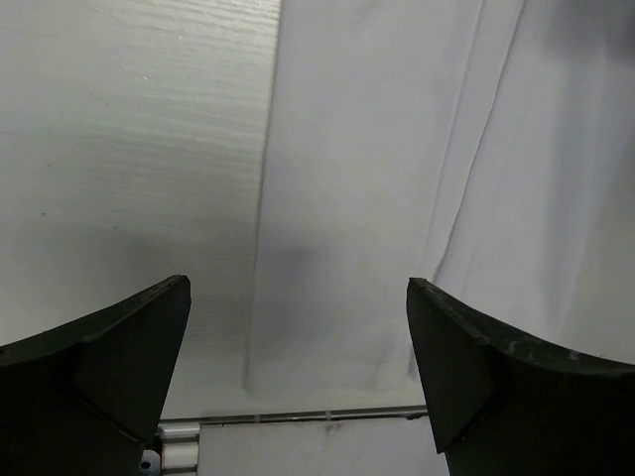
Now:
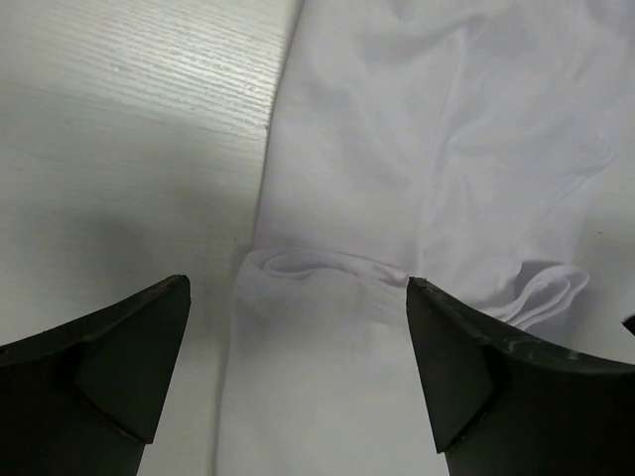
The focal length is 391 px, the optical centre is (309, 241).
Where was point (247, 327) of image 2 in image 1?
out of view
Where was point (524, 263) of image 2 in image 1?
out of view
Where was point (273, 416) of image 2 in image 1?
out of view
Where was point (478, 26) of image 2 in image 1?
out of view
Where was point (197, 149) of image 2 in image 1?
out of view
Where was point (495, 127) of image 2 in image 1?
out of view
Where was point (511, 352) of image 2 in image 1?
on the gripper
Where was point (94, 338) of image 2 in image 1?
on the gripper
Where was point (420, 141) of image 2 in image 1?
out of view
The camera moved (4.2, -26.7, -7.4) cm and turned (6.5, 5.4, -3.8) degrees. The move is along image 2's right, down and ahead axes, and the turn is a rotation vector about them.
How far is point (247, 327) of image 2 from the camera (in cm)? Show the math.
Same point in image 1: out of view, so can't triangulate
Depth ≈ 23.2 cm
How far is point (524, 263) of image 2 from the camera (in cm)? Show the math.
Same point in image 1: out of view, so can't triangulate
Depth ≈ 28.2 cm
